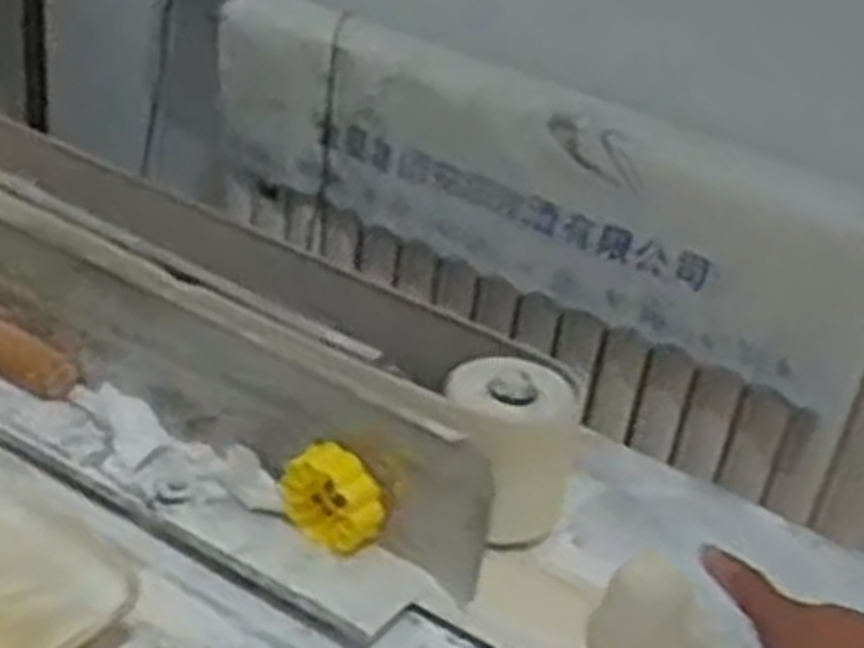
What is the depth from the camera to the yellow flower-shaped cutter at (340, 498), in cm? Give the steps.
Opposite edges: (300, 452), (372, 544)
Actual span across the line of sight ≈ 6.9 cm
Span in the image = √((372 − 300)² + (544 − 452)²) = 117 px
Focal length ≈ 1390 px
Distance = focal length × actual span ÷ span in the image = 1390 × 6.9 ÷ 117 = 82.0 cm
